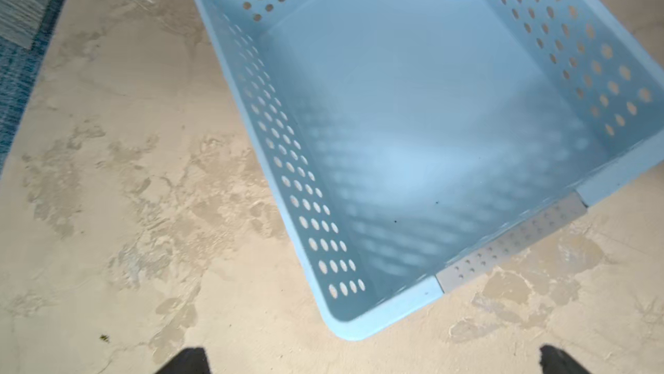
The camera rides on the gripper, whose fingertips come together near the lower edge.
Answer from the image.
**how far left or right do the fingers have to go to be in line with the basket located at (451, 98)
Tell me briefly.**
6.5 cm right, more or less.

**Distance the end effector must still advance to draw even with the basket located at (451, 98)? Tell me briefly.**
22.6 cm or so.

